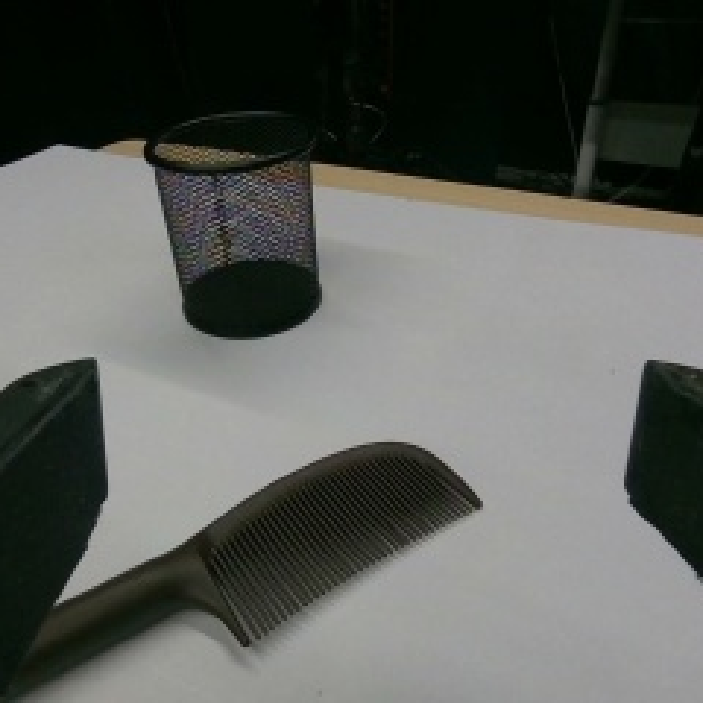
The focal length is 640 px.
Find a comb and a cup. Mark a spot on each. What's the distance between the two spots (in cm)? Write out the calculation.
Comb: at (358, 505), depth ≈ 24.2 cm
Cup: at (247, 186), depth ≈ 30.2 cm
Difference in the image plane ≈ 14.5 cm
Depth difference = 30.2 − 24.2 = 6.0 cm
Total distance = √(difference in the image plane² + depth difference²) = √(14.5² + 6.0²) = 15.7 cm
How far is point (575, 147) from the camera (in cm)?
180.4
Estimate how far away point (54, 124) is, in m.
1.212
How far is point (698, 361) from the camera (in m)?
0.306
